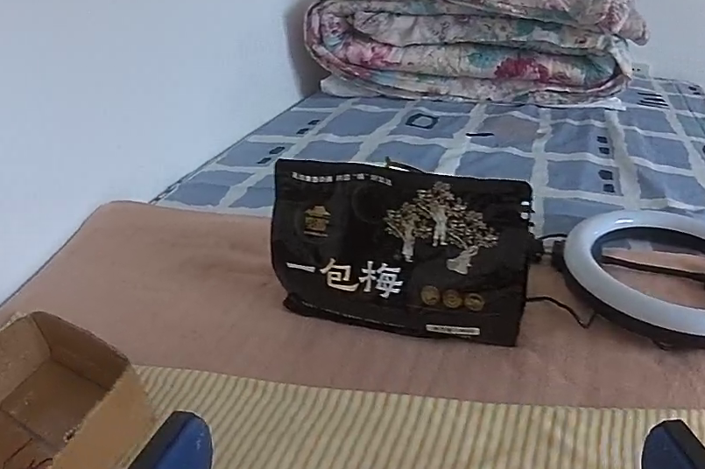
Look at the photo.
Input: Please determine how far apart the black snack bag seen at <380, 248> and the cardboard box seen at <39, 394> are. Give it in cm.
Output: ~35.9 centimetres
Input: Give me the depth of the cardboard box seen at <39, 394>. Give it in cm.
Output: ~40.5 centimetres
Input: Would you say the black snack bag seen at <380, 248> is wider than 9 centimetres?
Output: yes
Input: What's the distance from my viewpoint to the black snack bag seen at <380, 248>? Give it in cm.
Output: ~47.8 centimetres
